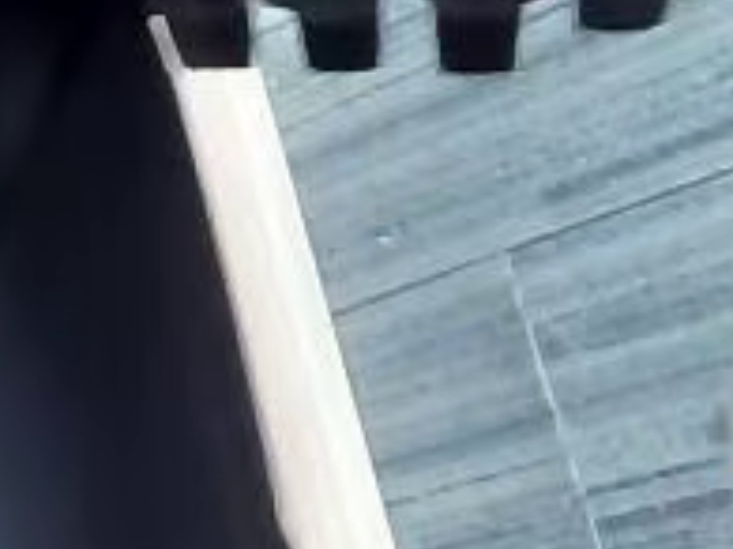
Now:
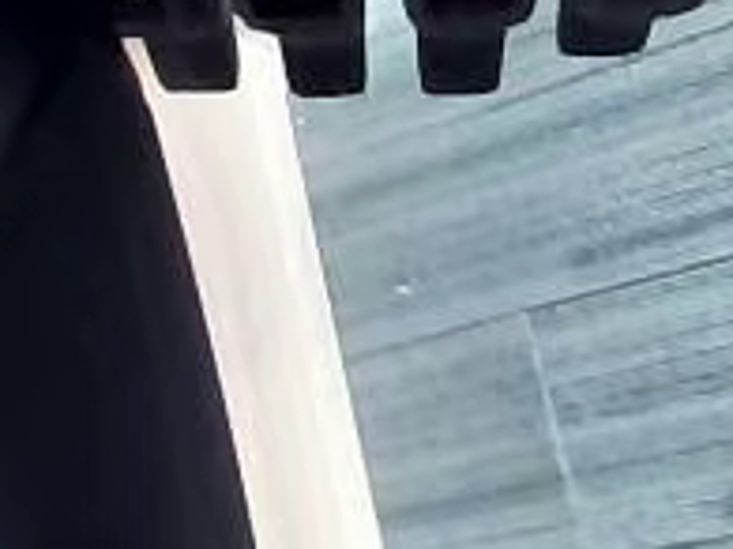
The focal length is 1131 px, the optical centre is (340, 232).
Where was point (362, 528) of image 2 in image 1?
[360, 481]
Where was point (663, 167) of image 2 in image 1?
[629, 98]
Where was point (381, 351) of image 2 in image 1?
[367, 302]
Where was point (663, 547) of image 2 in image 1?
[653, 473]
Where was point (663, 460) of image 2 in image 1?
[646, 389]
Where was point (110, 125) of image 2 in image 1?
on the gripper
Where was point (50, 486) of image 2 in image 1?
on the gripper
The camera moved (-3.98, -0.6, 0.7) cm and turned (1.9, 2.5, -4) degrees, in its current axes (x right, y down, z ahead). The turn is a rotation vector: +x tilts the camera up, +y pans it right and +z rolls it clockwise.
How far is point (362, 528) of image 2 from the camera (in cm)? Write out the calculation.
In image 1: (360, 481)
Lens distortion: small
Corrected for the turn = (360, 481) rotated by (-1.9, -2.5, 4) degrees = (292, 520)
Shift in x = 292 − 362 = -70 px
Pixels from centre = 292 − 340 = -48 px
Depth = (focal length × move right − pixels from centre × move ahead) / shift = (1131 × (-3.98) − (-48) × 0.7) / (-70) = (-4501.38 − (-33.6)) / (-70) = -4467.78 / (-70) = 63.8 cm
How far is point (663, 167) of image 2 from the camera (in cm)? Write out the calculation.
In image 1: (629, 98)
Lens distortion: small
Corrected for the turn = (629, 98) rotated by (-1.9, -2.5, 4) degrees = (583, 156)
Shift in x = 583 − 663 = -80 px
Pixels from centre = 583 − 340 = 243 px
Depth = (focal length × move right − pixels from centre × move ahead) / shift = (1131 × (-3.98) − 243 × 0.7) / (-80) = (-4501.38 − 170.1) / (-80) = -4671.48 / (-80) = 58.4 cm
